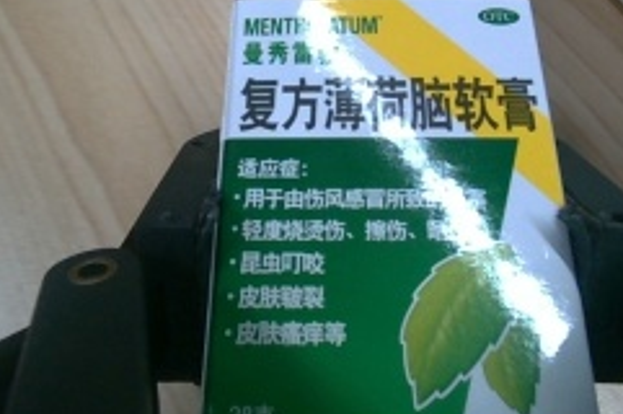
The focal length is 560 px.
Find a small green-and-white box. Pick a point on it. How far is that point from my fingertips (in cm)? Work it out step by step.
Where the fingertips would meet: pixel (364, 169), depth ~ 11.2 cm
Small green-and-white box: pixel (394, 216), depth ~ 7.0 cm
Forward = object depth - fingertip depth = 7.0 - 11.2 = -4.2 cm
Right of the fingertips ~ 0.0 cm
Down from the fingertips ~ 0.3 cm
Distance = sqrt(forward**2 + right**2 + down**2) = sqrt((-4.2)**2 + 0.0**2 + 0.3**2) = 4.2 cm
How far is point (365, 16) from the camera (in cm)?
8.2
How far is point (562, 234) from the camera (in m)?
0.069
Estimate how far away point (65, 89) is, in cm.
13.4
